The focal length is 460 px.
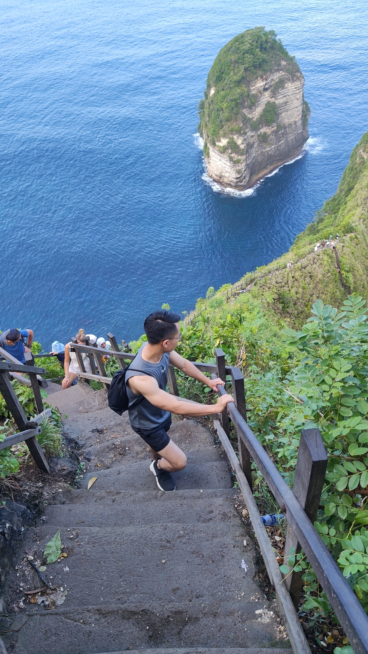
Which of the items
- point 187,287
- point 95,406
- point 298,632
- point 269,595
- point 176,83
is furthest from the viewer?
point 176,83

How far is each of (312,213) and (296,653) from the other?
5479 centimetres

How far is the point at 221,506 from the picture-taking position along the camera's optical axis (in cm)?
344

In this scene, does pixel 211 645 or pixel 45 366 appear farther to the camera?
pixel 45 366

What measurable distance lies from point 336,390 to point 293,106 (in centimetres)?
6518

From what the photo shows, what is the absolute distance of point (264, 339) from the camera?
7532mm

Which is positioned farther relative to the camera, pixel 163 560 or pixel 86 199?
pixel 86 199

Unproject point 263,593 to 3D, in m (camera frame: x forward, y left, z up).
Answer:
(2.61, -0.45, -1.49)

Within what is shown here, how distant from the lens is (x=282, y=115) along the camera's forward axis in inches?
2301

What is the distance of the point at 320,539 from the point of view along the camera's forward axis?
1838mm

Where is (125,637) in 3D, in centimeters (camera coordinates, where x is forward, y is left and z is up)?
(247, 31, -163)

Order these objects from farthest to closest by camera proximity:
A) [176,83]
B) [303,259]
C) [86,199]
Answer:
[176,83] → [86,199] → [303,259]

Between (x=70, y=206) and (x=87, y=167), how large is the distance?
342 inches

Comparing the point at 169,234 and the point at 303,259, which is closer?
the point at 303,259

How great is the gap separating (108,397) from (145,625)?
1622 mm

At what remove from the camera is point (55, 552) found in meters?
3.07

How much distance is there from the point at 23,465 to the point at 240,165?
5510 cm

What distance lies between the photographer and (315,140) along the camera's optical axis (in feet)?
211

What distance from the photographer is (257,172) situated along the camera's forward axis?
190 feet

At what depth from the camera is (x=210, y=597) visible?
266 cm

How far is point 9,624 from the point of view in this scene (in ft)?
8.31

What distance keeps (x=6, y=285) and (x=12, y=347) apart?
154ft

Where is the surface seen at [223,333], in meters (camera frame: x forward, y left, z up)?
(6.52, -0.55, -0.09)
